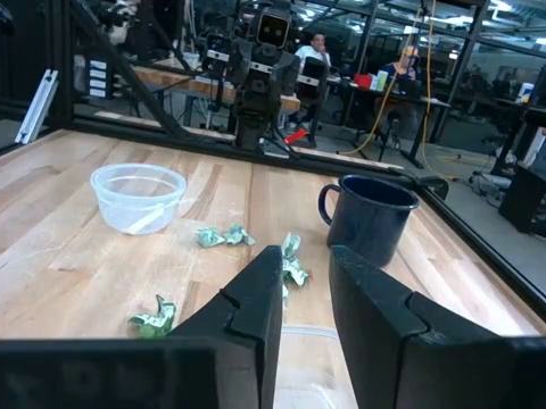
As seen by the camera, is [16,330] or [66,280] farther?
[66,280]

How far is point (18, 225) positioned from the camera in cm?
41.2

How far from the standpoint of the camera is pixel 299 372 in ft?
0.986

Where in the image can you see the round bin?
(139, 195)

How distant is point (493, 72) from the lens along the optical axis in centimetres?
411.7

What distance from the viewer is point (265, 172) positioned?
73.3 cm

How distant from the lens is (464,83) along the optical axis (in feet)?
13.691

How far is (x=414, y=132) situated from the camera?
161.56 inches

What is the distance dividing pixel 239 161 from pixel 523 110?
3.984 meters

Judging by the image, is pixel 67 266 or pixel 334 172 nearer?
pixel 67 266

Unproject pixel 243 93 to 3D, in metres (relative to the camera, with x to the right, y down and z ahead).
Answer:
(-0.055, -0.211, 0.710)

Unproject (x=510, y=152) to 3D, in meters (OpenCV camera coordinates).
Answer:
(2.607, -0.568, 4.011)

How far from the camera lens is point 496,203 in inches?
135.12

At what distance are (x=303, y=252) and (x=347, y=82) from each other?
362.6 centimetres

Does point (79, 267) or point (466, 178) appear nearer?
point (79, 267)

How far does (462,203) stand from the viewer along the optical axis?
128.89 inches

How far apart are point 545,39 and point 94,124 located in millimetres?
4944

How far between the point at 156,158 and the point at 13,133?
9.73 inches
